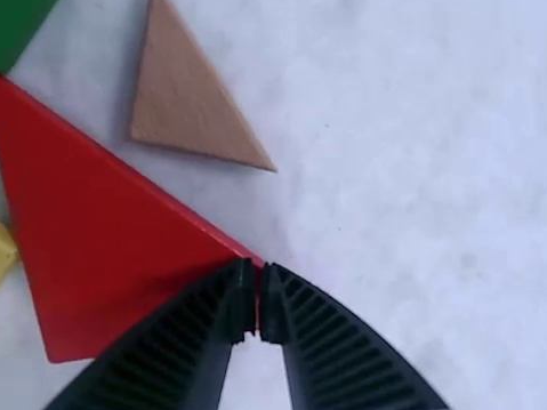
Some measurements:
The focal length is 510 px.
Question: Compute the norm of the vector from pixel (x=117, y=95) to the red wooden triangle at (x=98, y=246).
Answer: Best guess: 3.6 cm.

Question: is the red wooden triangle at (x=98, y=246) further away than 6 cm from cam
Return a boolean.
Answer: true

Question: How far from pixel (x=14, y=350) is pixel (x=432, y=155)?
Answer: Looks like 11.6 cm.

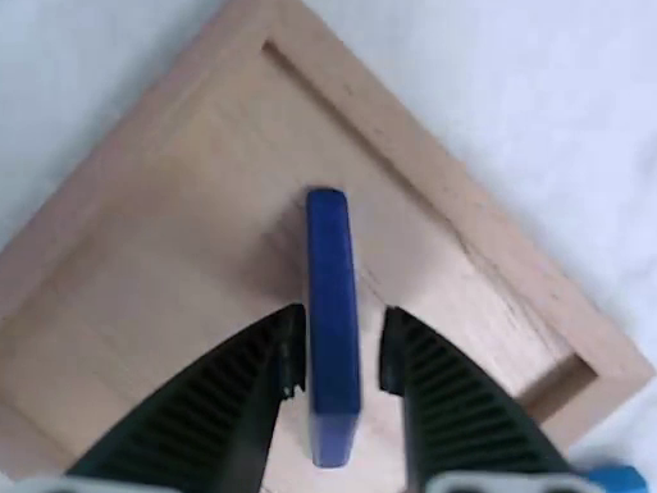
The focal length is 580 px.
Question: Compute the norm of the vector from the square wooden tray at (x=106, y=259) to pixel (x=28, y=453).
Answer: Best guess: 5.4 cm.

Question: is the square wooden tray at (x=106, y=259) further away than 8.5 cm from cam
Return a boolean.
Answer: true

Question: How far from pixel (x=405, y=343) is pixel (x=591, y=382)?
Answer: Looks like 5.5 cm.

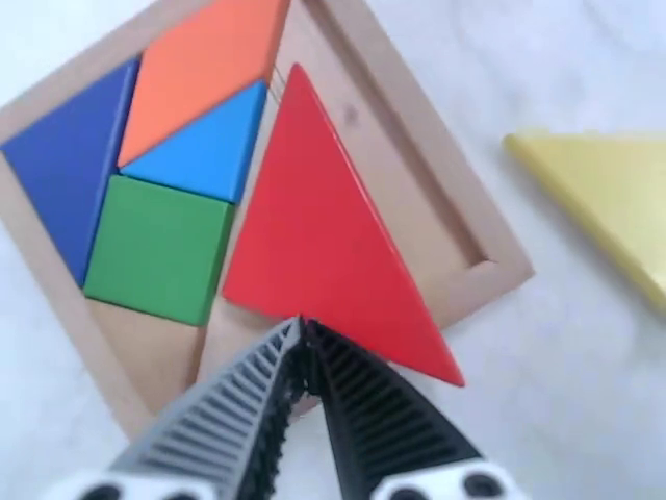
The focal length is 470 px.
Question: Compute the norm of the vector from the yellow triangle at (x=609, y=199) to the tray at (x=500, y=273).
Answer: Best guess: 3.4 cm.

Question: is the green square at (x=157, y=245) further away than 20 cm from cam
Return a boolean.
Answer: false

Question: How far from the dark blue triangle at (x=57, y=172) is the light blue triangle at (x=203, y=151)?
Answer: Looks like 4.5 cm.

